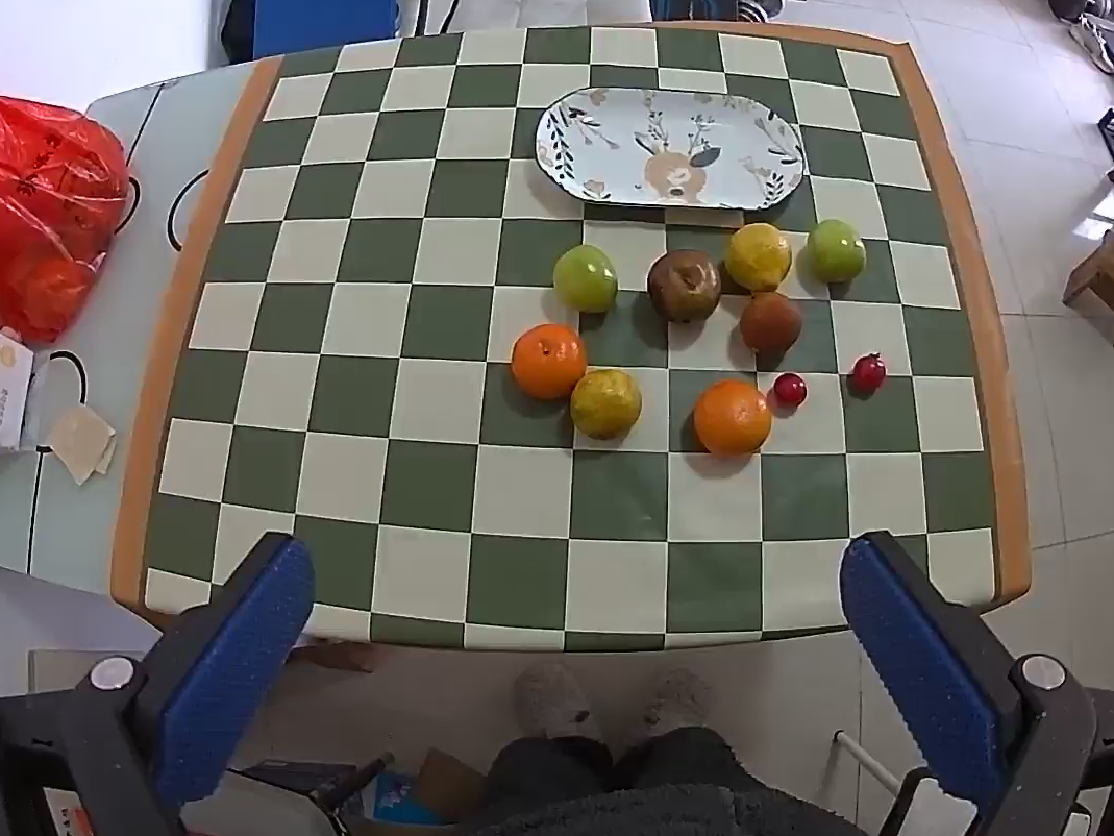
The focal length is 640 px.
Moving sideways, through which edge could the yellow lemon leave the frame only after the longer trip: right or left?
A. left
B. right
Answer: A
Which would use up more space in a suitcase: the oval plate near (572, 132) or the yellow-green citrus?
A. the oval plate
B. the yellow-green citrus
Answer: A
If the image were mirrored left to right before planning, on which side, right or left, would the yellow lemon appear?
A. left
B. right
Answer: A
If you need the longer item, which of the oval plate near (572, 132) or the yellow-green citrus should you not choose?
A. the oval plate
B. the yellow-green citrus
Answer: B
